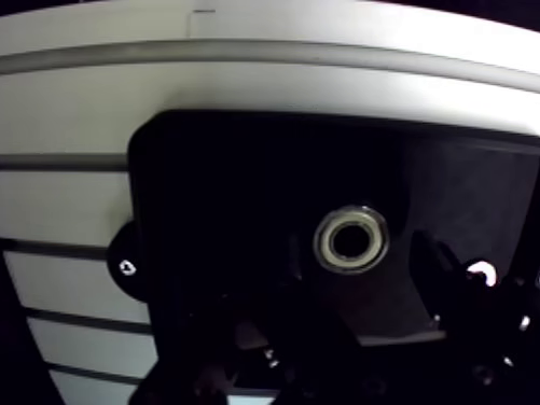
<question>Not the pixel distance, the real one: how far is point (175, 99) from point (37, 213)?</question>
<answer>It's about 10.0 cm.</answer>
<question>distance from camera to point (37, 213)?</question>
<answer>Point (37, 213) sits about 19.4 cm away.</answer>
<question>Guess how far point (348, 86) is from the lens.</question>
<answer>16.4 cm from the camera.</answer>
<question>depth from camera for point (175, 99)</question>
<answer>Around 16.9 cm.</answer>
<question>the depth at point (58, 233)?</question>
<answer>About 19.8 cm from the camera.</answer>
